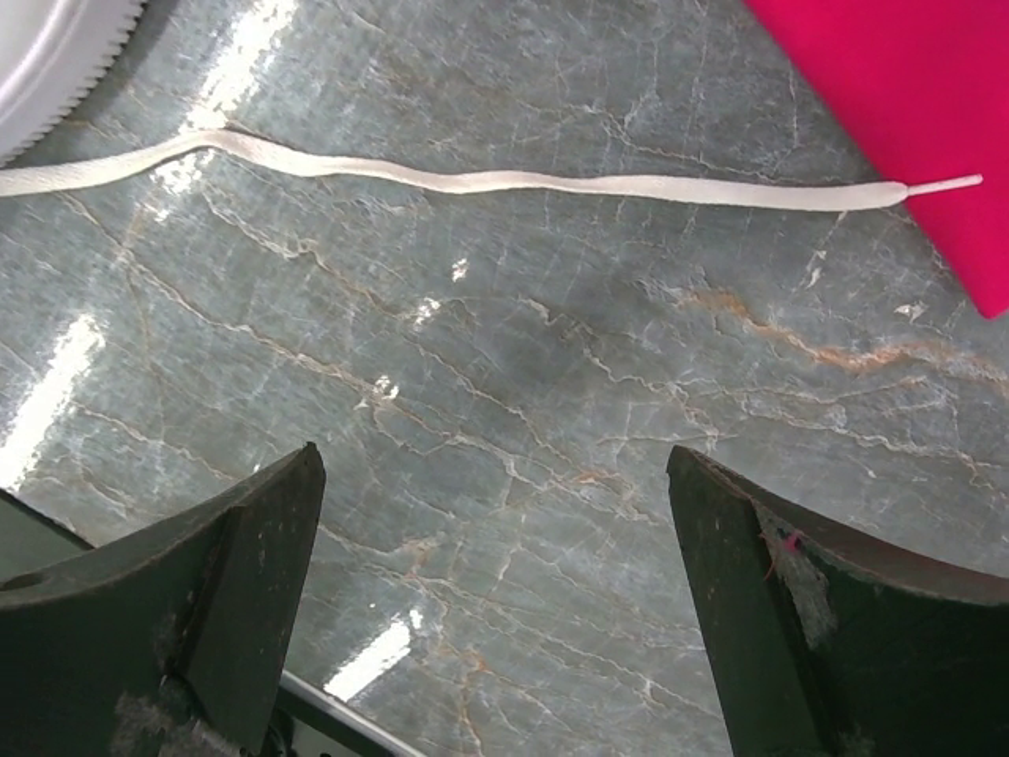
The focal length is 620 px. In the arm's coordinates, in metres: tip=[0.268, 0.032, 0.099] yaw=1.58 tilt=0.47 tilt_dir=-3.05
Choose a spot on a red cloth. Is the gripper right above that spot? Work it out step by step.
Red cloth: pixel (908, 71)
Going straight down, the gripper lands at: (506, 342)
Offset right in the picture ~ 0.118 m
Offset up in the picture ~ 0.090 m
Picture right, in the arm's axes = (cos(yaw), sin(yaw)) = (cos(1.58), sin(1.58)) = (-0.009, 1.000)
Picture up, in the arm's axes = (-sin(yaw), cos(yaw)) = (-1.000, -0.009)
Move = offset right * picture right + offset up * picture up = 0.118 * (-0.009, 1.000) + 0.090 * (-1.000, -0.009) = (-0.091, 0.117) m
Goal = tip + move = (0.268, 0.032) + (-0.091, 0.117) = (0.177, 0.149) m
Distance to move = sqrt((-0.091)**2 + 0.117**2) = 0.148 m
Lined up (within 0.02 m)? 0.148 >= 0.02, so no
